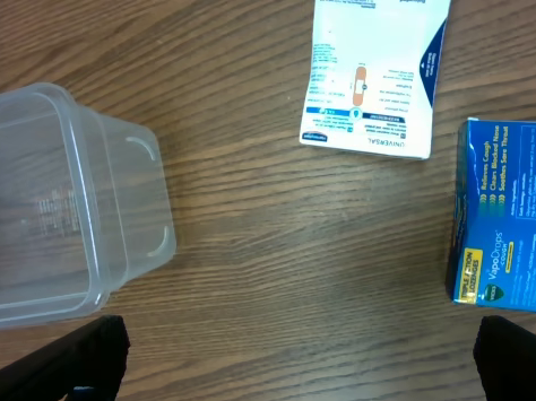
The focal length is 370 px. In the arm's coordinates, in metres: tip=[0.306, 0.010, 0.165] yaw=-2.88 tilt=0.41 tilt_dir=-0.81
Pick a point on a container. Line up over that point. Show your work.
Container: pixel (57, 225)
Going straight down, the gripper lands at: (347, 234)
Offset right in the image ≈ -0.256 m
Offset up in the image ≈ -0.003 m
Image right, in the arm's axes = (cos(yaw), sin(yaw)) = (cos(-2.88), sin(-2.88)) = (-0.966, -0.259)
Image up, in the arm's axes = (-sin(yaw), cos(yaw)) = (0.259, -0.966)
Move = offset right · image right + offset up · image up = -0.256 · (-0.966, -0.259) + (-0.003) · (0.259, -0.966) = (0.247, 0.069) m
New position = tip + move = (0.306, 0.010) + (0.247, 0.069) = (0.553, 0.079) m
Length of the move = √(0.247² + 0.069²) = 0.256 m
Already lined up (within 0.02 m)? 0.256 ≥ 0.02, so no
